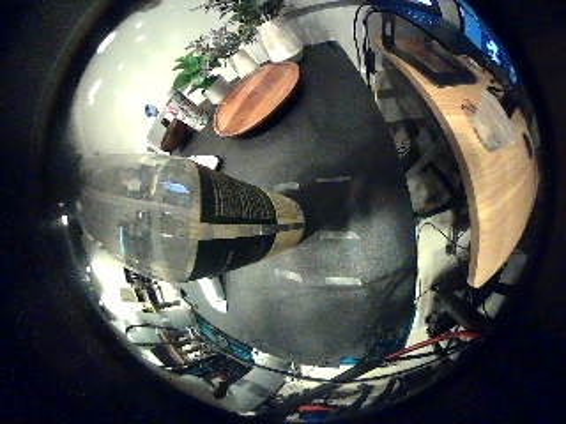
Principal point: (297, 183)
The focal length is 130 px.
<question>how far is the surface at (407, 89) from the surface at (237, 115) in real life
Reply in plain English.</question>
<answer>Measured in 3D, the distance from the surface at (237, 115) to the surface at (407, 89) is 874 millimetres.</answer>
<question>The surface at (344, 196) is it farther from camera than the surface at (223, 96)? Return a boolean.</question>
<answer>False</answer>
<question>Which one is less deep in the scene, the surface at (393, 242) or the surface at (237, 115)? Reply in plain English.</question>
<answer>Of the surface at (393, 242) and the surface at (237, 115), the camera is closer to the surface at (393, 242).</answer>
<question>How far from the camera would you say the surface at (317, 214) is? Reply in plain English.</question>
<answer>Along the camera's viewing axis, the surface at (317, 214) is 181 millimetres out.</answer>
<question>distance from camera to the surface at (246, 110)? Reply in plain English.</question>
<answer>The range from the camera to the surface at (246, 110) is 264 millimetres.</answer>
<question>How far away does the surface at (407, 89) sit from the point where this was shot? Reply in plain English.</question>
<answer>Relative to the camera, the surface at (407, 89) sits at a depth of 519 millimetres.</answer>
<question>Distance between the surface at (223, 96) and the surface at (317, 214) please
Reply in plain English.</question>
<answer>The surface at (223, 96) and the surface at (317, 214) sit about 496 millimetres from each other.</answer>
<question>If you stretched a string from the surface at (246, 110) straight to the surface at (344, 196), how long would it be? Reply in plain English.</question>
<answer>The surface at (344, 196) lies at a distance from the surface at (246, 110) of about 272 millimetres.</answer>
